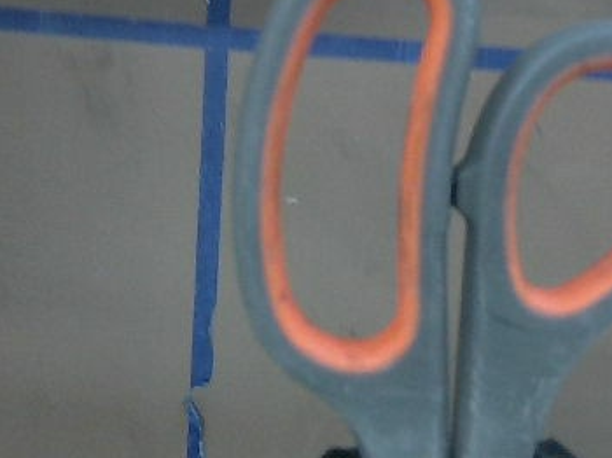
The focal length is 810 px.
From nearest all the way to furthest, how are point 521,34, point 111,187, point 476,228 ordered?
point 476,228 → point 521,34 → point 111,187

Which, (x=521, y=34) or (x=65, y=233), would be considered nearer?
(x=521, y=34)

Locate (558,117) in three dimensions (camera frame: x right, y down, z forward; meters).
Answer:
(0.108, -0.047, 0.337)

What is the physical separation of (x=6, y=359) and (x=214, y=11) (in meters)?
0.182

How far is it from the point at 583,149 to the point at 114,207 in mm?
205

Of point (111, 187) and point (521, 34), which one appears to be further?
point (111, 187)

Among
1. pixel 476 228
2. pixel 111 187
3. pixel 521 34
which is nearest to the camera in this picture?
pixel 476 228

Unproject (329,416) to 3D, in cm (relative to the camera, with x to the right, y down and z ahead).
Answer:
(1.1, 8.5, 37.4)

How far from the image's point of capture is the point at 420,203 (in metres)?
0.131

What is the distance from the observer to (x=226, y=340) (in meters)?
0.371

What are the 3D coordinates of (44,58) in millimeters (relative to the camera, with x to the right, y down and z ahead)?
(-111, -73, 352)

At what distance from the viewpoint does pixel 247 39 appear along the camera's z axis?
0.343m

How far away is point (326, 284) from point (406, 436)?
0.732ft

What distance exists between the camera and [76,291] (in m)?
0.372

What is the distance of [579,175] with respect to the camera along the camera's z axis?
34.2cm

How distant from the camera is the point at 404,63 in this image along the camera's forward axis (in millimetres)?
339

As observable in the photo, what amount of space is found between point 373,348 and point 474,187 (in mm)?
32

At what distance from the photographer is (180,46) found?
0.346 m

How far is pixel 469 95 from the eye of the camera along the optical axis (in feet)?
1.110

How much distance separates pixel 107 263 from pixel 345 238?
0.345ft

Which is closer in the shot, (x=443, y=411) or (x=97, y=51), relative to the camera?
(x=443, y=411)

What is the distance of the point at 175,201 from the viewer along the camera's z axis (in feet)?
1.181

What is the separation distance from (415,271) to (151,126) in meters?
0.242
